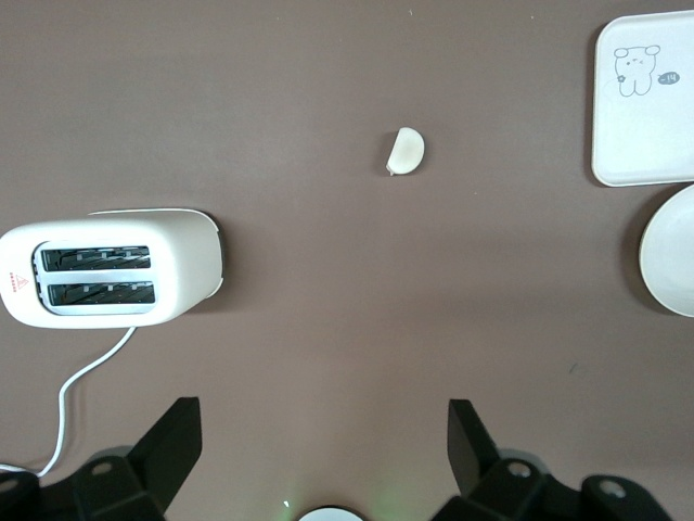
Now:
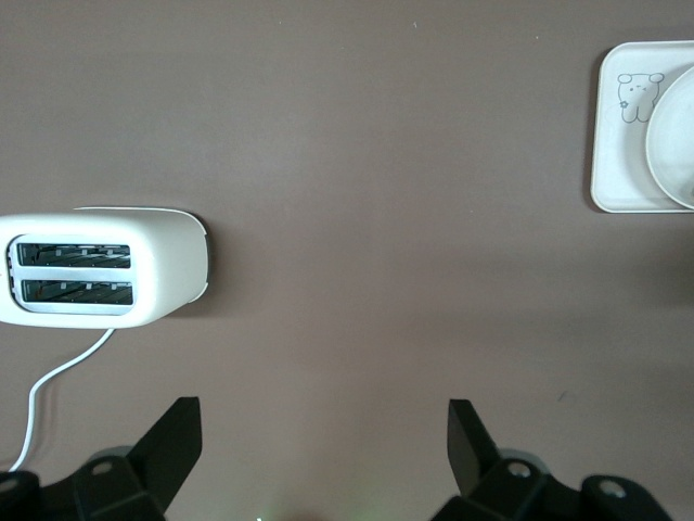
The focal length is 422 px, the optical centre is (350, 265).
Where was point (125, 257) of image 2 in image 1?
[143, 258]
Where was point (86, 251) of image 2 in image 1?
[105, 254]
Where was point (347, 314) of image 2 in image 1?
[359, 300]
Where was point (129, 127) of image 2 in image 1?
[137, 131]
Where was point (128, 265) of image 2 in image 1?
[148, 265]
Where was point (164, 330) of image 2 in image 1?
[183, 326]
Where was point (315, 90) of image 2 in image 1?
[315, 84]
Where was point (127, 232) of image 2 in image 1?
[144, 233]
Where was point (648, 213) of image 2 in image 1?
[650, 184]
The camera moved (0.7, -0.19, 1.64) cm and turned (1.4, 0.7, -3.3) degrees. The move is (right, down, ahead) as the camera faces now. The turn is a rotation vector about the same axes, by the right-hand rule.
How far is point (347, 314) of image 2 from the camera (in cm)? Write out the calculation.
In image 1: (359, 300)
Lens distortion: small
Corrected for the turn = (359, 300) rotated by (-1.4, -0.7, 3.3) degrees = (352, 311)
Shift in x = 352 − 347 = 5 px, too small to triangulate
Depth by eye ≈ 62.4 cm
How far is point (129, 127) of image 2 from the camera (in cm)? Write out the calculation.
In image 1: (137, 131)
Lens distortion: small
Corrected for the turn = (137, 131) rotated by (-1.4, -0.7, 3.3) degrees = (140, 129)
Shift in x = 140 − 129 = 11 px
Pixels from centre = 140 − 350 = -210 px
Depth = (focal length × move right − pixels from centre × move ahead) / shift = (422 × 0.7 − (-210) × 1.64) / 11 = (295.4 − (-344.4)) / 11 = 639.8 / 11 = 58.2 cm
